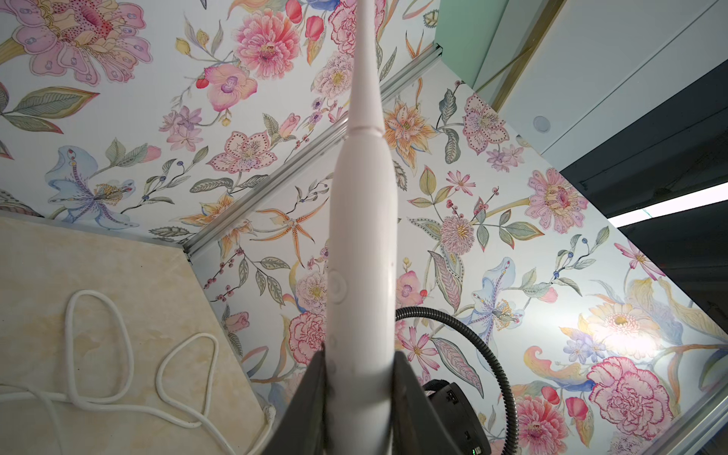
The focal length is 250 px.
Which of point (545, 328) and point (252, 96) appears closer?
point (252, 96)

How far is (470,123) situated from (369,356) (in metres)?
0.82

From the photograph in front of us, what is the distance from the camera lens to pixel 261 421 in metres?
0.56

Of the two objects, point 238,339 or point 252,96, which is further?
point 238,339

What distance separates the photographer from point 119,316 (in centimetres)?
42.3

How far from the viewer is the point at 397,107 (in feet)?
2.64

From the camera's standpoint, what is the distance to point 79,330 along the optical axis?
1.224ft

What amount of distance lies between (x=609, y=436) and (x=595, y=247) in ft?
1.29

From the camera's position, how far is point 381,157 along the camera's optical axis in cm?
8.2

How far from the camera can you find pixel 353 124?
83 millimetres

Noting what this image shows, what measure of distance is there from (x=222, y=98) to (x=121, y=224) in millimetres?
354

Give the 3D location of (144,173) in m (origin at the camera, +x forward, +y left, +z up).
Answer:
(0.512, 0.434, 0.091)

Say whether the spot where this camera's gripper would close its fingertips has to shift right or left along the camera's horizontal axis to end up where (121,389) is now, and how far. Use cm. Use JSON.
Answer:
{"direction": "left", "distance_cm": 34.8}

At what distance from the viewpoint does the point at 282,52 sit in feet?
1.67

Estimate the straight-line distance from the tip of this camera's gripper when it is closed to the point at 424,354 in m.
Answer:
0.63

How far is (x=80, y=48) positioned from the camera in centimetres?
32.9

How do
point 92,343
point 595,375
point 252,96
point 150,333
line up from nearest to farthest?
point 92,343
point 150,333
point 252,96
point 595,375

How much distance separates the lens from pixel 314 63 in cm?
57.8

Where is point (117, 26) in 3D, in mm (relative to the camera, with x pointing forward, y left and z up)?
(335, 320, 241)

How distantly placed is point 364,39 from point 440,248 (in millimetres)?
655

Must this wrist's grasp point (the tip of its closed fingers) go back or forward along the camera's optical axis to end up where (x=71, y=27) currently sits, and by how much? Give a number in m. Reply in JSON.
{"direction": "forward", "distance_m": 0.216}

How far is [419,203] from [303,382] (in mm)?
682

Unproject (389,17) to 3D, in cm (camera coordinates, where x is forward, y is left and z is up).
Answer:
(61.0, -7.0, 45.7)

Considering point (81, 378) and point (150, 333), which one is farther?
point (150, 333)

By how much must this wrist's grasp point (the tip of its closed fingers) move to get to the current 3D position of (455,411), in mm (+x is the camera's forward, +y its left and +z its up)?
(126, -83, -105)

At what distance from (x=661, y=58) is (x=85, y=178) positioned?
2.22 meters

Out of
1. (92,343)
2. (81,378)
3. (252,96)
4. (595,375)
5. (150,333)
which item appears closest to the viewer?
(81,378)
